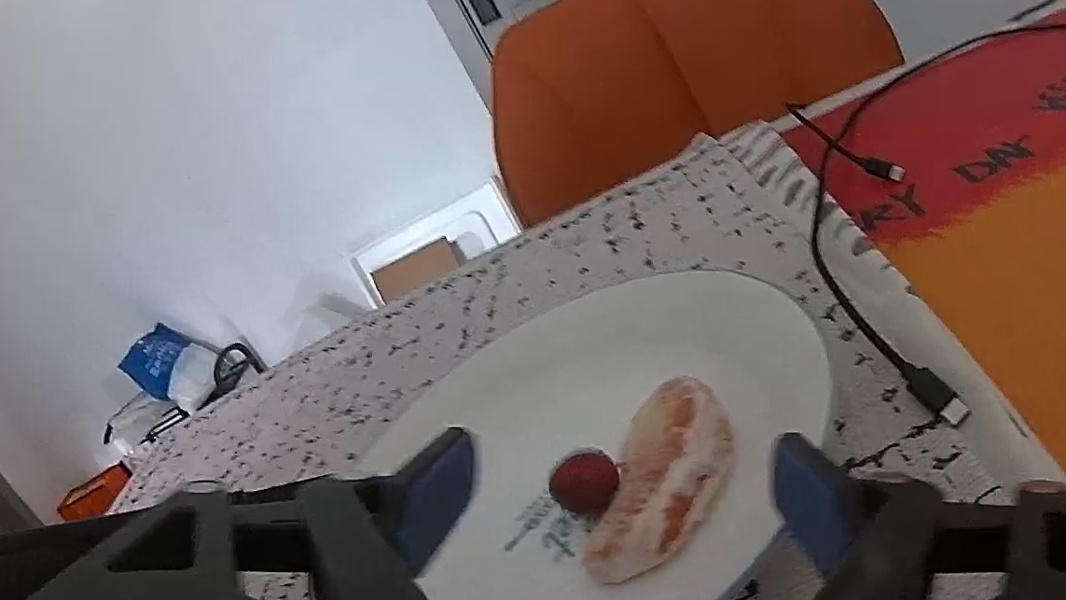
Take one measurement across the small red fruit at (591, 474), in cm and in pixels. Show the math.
Physical span ≈ 2.5 cm
Opposite edges: (562, 508), (608, 456)
Span in the image = sqrt((608 - 562)^2 + (508 - 456)^2) = 69 px
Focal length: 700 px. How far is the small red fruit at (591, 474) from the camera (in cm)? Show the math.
Distance = focal length * physical span / span in the image = 700 * 2.5 / 69 = 25.4 cm
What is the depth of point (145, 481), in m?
0.52
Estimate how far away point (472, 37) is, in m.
1.62
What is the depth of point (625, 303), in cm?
30.7
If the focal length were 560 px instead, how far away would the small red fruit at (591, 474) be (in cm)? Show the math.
Distance = focal length * physical span / span in the image = 560 * 2.5 / 69 = 20.3 cm
